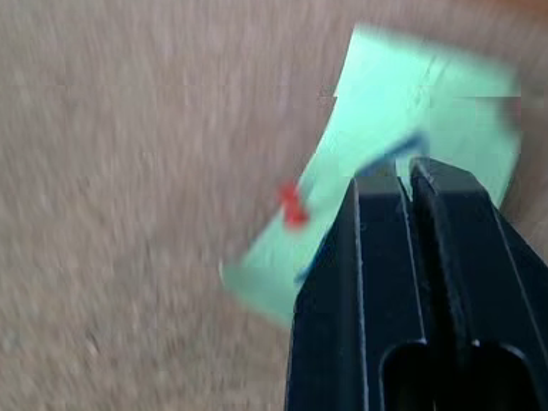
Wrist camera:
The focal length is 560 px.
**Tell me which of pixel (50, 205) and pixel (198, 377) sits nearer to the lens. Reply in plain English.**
That would be pixel (198, 377).

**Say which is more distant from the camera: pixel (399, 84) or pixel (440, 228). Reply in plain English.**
Pixel (399, 84).

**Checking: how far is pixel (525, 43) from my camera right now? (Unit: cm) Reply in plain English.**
About 15.7cm from the camera.

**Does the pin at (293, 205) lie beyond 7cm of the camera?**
Yes.

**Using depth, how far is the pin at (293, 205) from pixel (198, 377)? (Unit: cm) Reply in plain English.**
4.8cm

